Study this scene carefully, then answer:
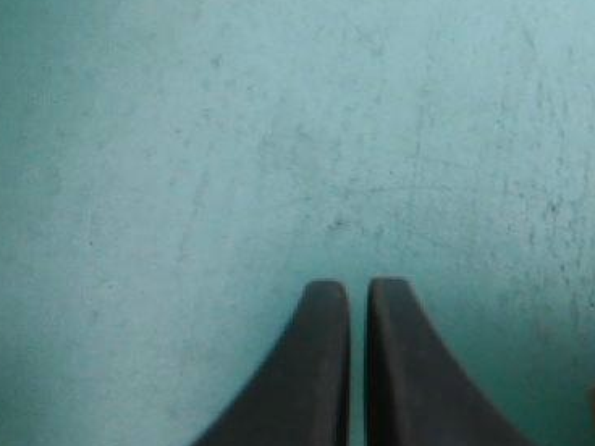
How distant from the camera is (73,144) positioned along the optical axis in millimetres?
285

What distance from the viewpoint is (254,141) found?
312 millimetres

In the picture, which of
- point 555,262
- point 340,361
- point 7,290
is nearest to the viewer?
point 340,361

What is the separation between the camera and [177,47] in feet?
1.005

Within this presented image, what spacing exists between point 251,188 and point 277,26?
0.232 ft

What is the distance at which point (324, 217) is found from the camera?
0.318 meters

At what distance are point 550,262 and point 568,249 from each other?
1.3 cm

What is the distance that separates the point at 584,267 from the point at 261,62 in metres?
0.178

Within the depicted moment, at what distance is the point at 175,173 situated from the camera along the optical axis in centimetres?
29.8

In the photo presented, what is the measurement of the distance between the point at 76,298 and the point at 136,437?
0.049 metres

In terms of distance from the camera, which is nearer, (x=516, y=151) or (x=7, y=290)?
(x=7, y=290)

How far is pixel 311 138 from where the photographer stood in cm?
32.2

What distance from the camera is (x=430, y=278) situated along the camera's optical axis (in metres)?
0.333

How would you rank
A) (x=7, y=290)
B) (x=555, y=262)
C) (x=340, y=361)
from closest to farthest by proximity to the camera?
(x=340, y=361)
(x=7, y=290)
(x=555, y=262)

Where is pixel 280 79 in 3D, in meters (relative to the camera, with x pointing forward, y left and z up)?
(0.322, 0.007, 0.058)

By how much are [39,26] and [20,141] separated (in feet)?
0.141

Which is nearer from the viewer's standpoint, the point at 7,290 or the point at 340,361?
the point at 340,361

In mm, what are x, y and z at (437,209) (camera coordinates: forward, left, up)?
(341, -60, 6)

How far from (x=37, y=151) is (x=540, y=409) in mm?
226

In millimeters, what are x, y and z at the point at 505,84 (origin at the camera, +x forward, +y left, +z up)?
(370, -99, 65)

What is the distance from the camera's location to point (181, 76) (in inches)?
12.01

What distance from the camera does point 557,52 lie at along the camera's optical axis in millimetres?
388

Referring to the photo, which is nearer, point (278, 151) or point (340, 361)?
point (340, 361)
